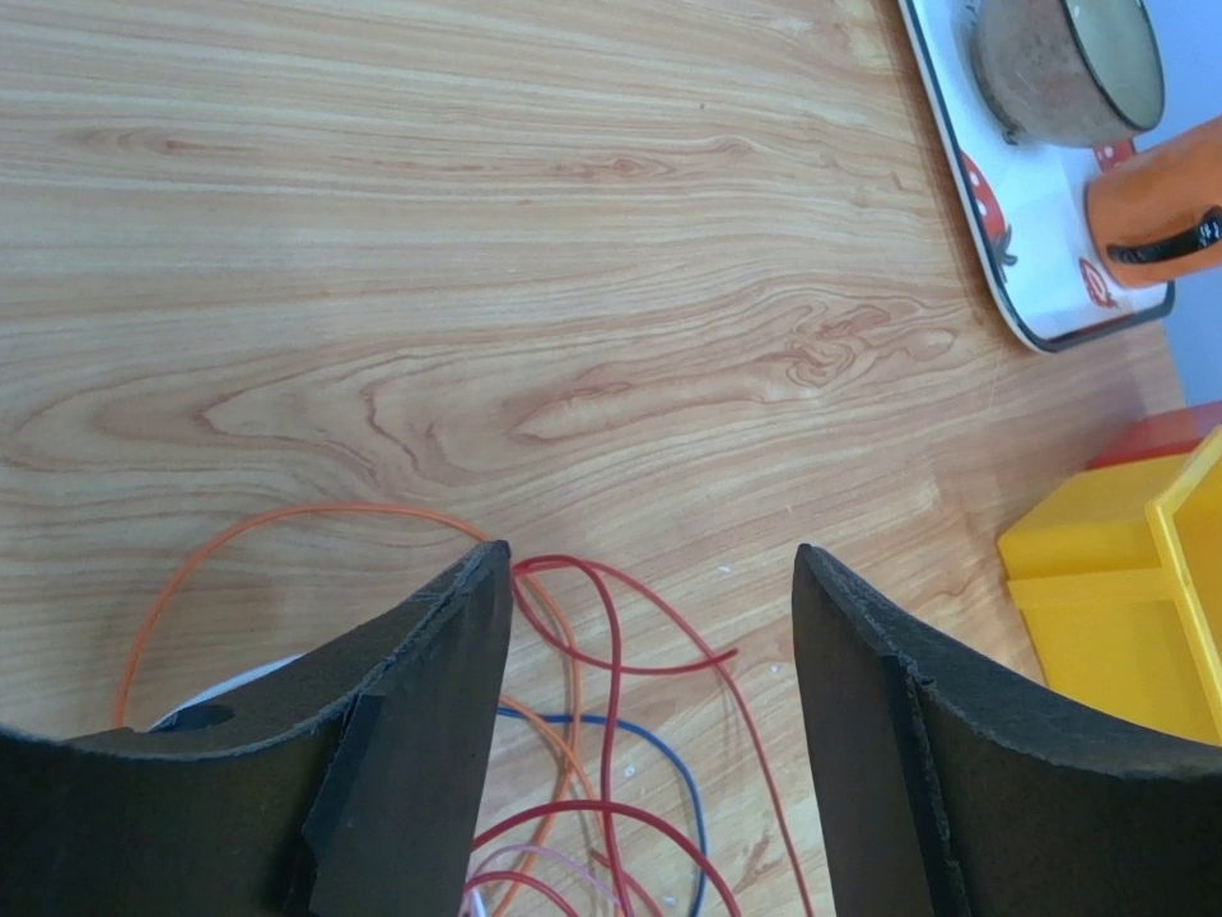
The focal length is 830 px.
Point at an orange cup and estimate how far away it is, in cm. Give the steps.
Pixel: (1183, 208)
Edge pixels: (1162, 144), (1204, 269)
Apparent size = √((1204 − 1162)² + (269 − 144)²) = 132 px
True size ≈ 8.0 cm
Distance = focal length × true size ÷ apparent size = 830 × 8.0 ÷ 132 = 50.3 cm
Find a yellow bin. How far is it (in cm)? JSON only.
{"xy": [1148, 596], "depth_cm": 34.1}
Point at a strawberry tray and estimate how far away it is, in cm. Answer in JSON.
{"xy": [1064, 303], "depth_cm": 49.1}
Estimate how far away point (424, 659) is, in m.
0.092
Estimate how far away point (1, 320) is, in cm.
17.2
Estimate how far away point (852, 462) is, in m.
0.340
